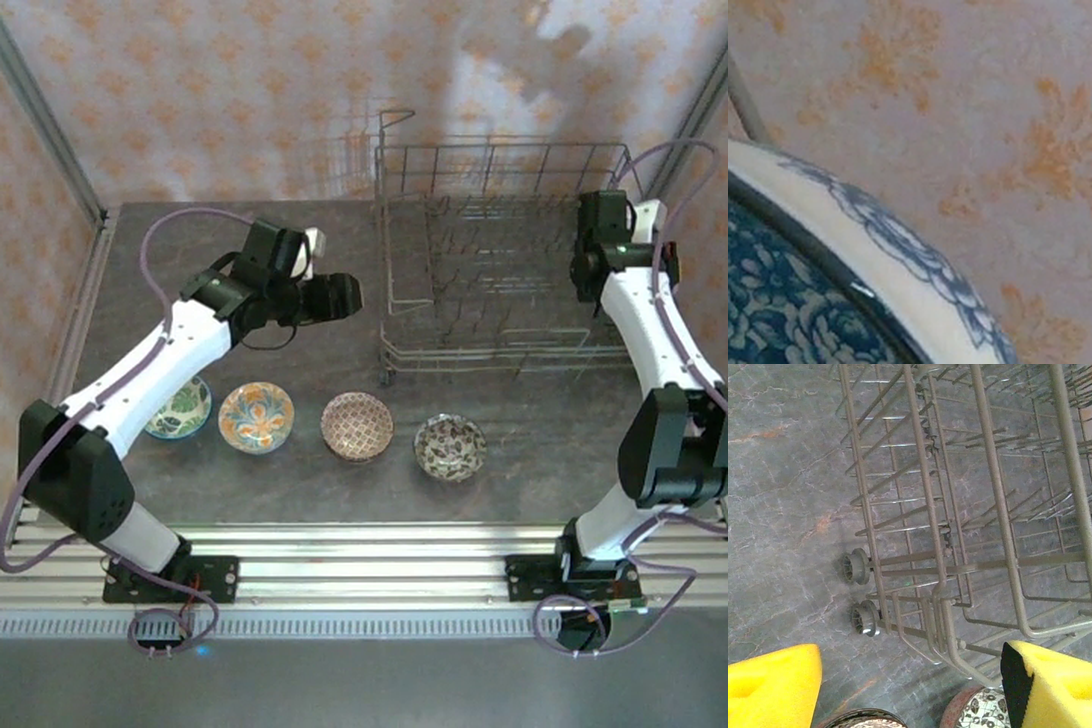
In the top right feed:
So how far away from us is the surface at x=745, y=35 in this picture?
38.9 centimetres.
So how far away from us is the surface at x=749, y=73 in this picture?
39.5 centimetres.
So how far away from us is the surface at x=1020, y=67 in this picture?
28.2 centimetres.
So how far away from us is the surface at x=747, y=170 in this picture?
7.7 centimetres.
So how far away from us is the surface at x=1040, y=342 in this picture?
31.0 centimetres.
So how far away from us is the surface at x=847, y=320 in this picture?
12.5 centimetres.
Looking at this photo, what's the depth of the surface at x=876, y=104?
34.0 centimetres.
